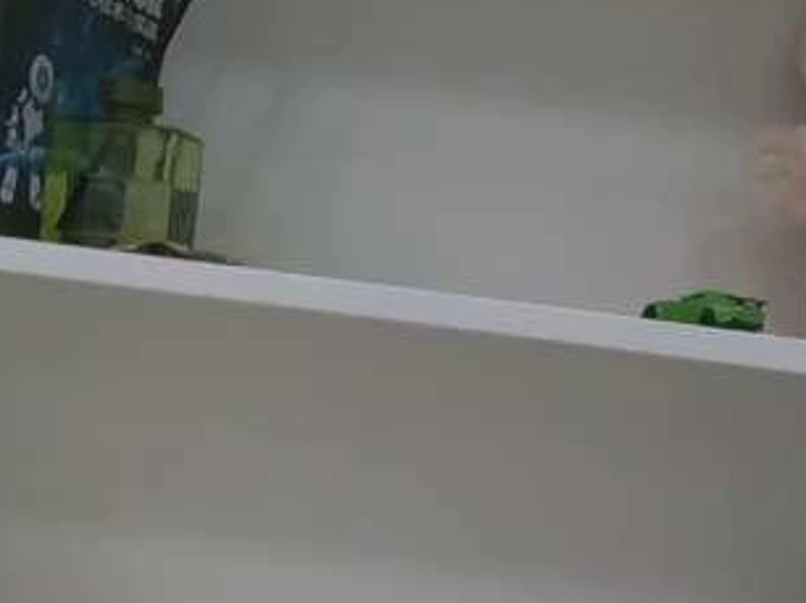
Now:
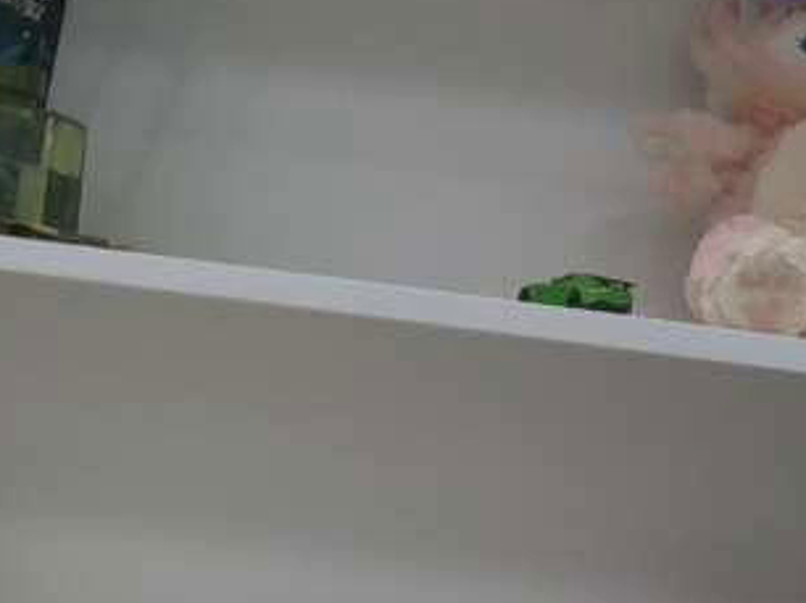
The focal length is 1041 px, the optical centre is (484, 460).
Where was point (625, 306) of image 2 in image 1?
[757, 325]
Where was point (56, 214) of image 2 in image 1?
[178, 230]
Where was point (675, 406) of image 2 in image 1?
[776, 420]
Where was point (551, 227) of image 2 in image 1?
[655, 242]
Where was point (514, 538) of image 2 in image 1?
[615, 551]
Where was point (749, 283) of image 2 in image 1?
out of view
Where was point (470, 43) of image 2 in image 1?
[575, 58]
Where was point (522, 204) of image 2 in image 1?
[626, 218]
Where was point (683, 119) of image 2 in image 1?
[801, 136]
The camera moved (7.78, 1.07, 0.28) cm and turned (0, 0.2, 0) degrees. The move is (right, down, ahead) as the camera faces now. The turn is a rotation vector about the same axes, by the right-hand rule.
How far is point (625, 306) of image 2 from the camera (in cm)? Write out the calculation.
In image 1: (757, 325)
Lens distortion: small
With the camera's turn undone = (757, 325) rotated by (0, -0.2, 0) degrees = (753, 325)
Disparity in x = 753 - 625 = 128 px
Pixels from centre = 753 - 484 = 269 px
Depth = (focal length * move right - pixels from centre * move ahead) / disparity = (1041 * 7.78 - 269 * 0.28) / 128 = (8098.98 - 75.32) / 128 = 8023.66 / 128 = 62.7 cm
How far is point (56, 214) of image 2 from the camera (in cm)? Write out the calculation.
In image 1: (178, 230)
Lens distortion: small
With the camera's turn undone = (178, 230) rotated by (0, -0.2, 0) degrees = (174, 230)
Disparity in x = 174 - 56 = 118 px
Pixels from centre = 174 - 484 = -310 px
Depth = (focal length * move right - pixels from centre * move ahead) / disparity = (1041 * 7.78 - (-310) * 0.28) / 118 = (8098.98 - (-86.8)) / 118 = 8185.78 / 118 = 69.4 cm
